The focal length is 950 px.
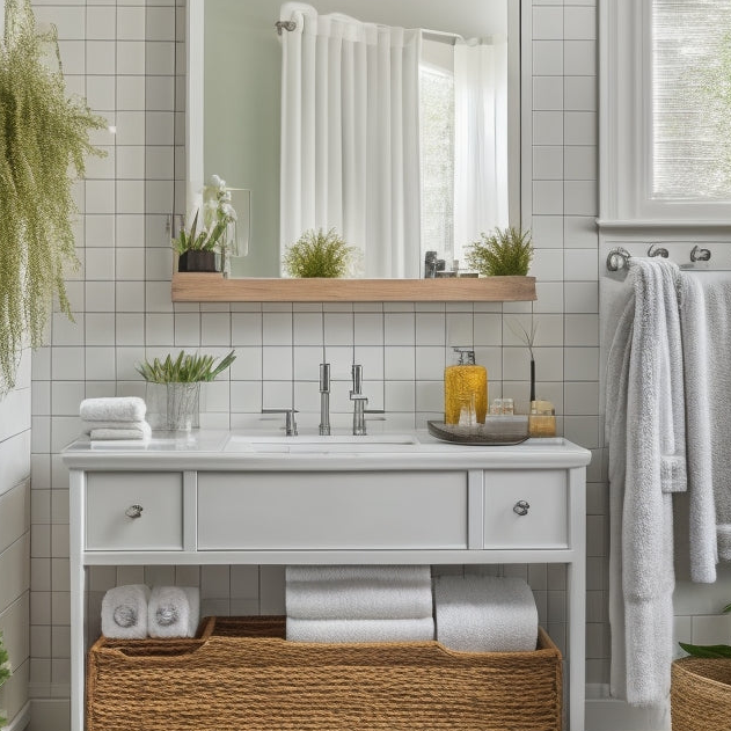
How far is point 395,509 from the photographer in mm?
2259

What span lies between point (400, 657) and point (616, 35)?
1.76m

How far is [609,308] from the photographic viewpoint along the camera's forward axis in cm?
263

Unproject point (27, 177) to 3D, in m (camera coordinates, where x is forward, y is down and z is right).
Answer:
(2.07, -0.40, -0.73)

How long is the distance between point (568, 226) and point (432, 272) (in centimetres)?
41

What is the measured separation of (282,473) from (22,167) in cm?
89

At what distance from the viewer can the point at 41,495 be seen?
8.65 feet

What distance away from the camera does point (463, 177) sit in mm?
2630

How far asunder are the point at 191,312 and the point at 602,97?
1.28m

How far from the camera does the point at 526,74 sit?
2655 millimetres

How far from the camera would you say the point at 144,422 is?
2.33 metres

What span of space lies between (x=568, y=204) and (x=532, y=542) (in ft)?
3.17

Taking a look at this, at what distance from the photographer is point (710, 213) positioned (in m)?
2.65

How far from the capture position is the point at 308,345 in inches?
105

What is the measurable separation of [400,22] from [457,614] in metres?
1.58

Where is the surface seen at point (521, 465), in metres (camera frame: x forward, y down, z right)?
(2.27, 0.24, 0.37)

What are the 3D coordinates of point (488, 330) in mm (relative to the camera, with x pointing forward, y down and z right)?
(2667, -97, 343)

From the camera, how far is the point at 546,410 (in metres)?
2.51
